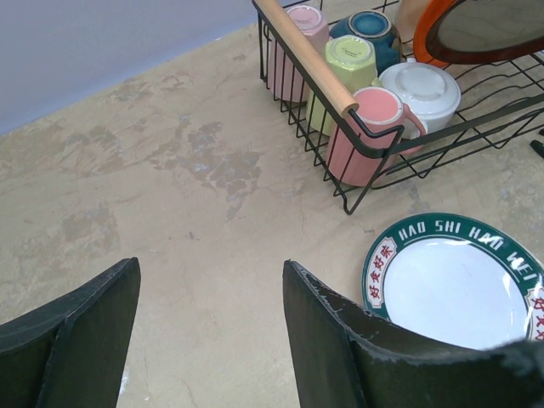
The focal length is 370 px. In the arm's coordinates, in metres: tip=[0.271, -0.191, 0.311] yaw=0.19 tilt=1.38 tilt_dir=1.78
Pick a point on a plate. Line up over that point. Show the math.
Plate: pixel (455, 282)
Going straight down, the gripper lands at: (248, 368)
Error right in the image ≈ 0.239 m
Error up in the image ≈ 0.085 m
Image right, in the arm's axes = (cos(yaw), sin(yaw)) = (cos(0.19), sin(0.19)) = (0.982, 0.189)
Image up, in the arm's axes = (-sin(yaw), cos(yaw)) = (-0.189, 0.982)
Move = error right × image right + error up × image up = 0.239 × (0.982, 0.189) + 0.085 × (-0.189, 0.982) = (0.219, 0.129) m
Goal = tip + move = (0.271, -0.191) + (0.219, 0.129) = (0.490, -0.062) m
Length of the move = √(0.219² + 0.129²) = 0.254 m
Lined up before the move (within 0.02 m)? 0.254 ≥ 0.02, so no
